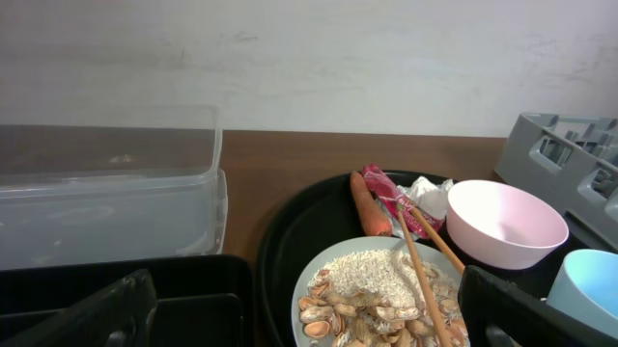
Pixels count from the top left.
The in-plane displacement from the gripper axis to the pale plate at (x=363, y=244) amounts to 5.6 cm right and 13.8 cm down.
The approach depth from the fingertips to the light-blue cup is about 7.5 cm.
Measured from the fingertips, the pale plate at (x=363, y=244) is 24.2 cm away.
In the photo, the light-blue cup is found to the right of the gripper.
